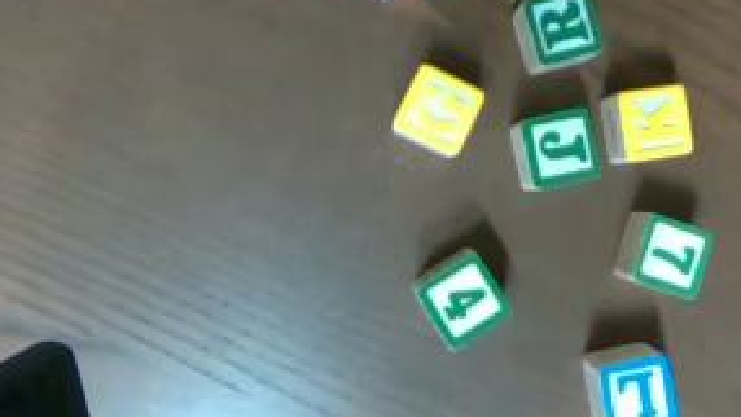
breadth of the yellow cube @ (439, 110) = 3 cm.
